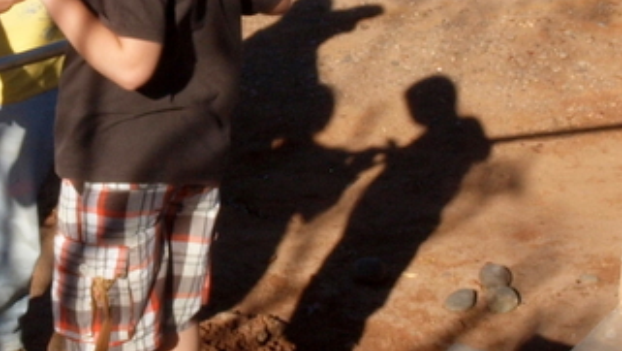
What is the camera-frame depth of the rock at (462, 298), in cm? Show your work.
Edge pixels: (444, 300), (477, 300)
True size across the view ≈ 11.5 cm
Size in the image = 477 - 444 = 33 px
Focal length ≈ 1330 px
Distance = focal length * true size / size in the image = 1330 * 11.5 / 33 = 463.5 cm
